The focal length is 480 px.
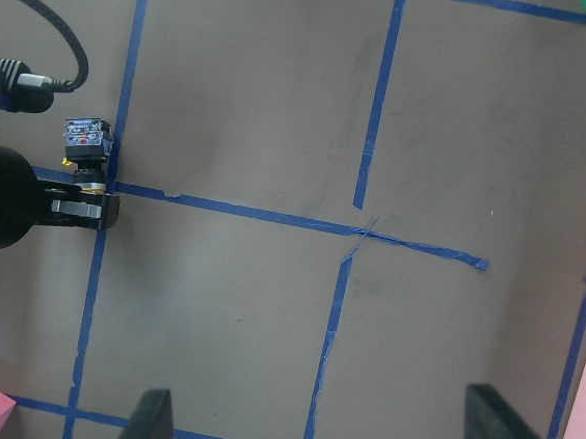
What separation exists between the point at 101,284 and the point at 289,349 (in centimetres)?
19.8

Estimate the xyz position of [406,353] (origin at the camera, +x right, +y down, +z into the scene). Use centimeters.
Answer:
(11.2, 13.2, 47.8)

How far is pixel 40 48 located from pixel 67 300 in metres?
0.250

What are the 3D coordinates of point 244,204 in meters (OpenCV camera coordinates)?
(-0.047, -0.014, 0.471)

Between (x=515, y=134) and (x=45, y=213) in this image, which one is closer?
(x=45, y=213)

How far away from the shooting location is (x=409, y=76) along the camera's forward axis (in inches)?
18.27

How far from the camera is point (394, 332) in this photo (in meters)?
0.477

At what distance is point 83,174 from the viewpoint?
44.4cm

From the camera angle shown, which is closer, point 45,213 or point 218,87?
point 45,213

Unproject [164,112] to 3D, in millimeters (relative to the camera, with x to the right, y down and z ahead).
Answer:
(-125, -104, 467)

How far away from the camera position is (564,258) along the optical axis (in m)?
0.472

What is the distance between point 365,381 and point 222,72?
334 millimetres

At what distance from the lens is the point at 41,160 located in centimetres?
47.1

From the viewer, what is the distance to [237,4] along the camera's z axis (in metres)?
0.461

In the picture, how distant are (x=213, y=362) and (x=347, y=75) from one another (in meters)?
0.311

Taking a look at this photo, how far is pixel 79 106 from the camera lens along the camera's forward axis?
467mm

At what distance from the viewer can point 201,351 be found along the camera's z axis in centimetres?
47.9

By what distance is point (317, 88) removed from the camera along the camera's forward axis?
1.525 ft

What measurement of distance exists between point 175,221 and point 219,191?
0.053m

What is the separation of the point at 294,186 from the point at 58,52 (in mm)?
265

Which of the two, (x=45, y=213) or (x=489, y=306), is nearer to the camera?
(x=45, y=213)
